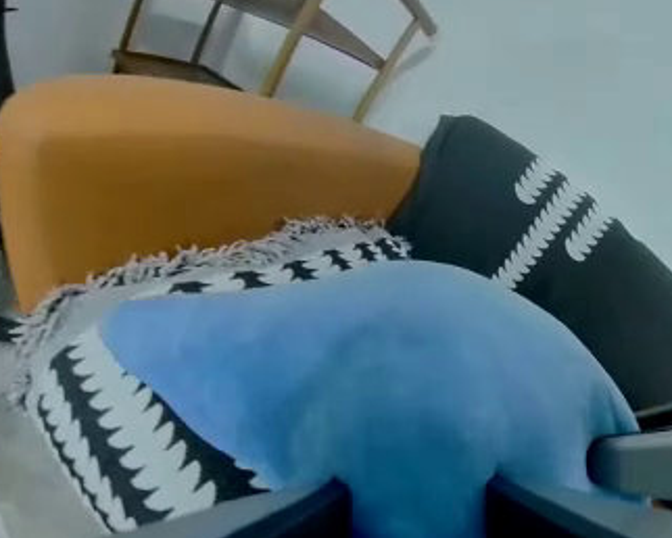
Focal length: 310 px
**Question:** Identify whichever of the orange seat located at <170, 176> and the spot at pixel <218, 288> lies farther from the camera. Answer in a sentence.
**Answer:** Seen from the camera, of the orange seat located at <170, 176> and the spot at pixel <218, 288> the further one is the spot at pixel <218, 288>.

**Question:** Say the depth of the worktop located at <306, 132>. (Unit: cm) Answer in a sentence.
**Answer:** I don't see the worktop anywhere in the frame.

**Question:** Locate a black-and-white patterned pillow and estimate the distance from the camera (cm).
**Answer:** <149, 426>, 20.2 cm

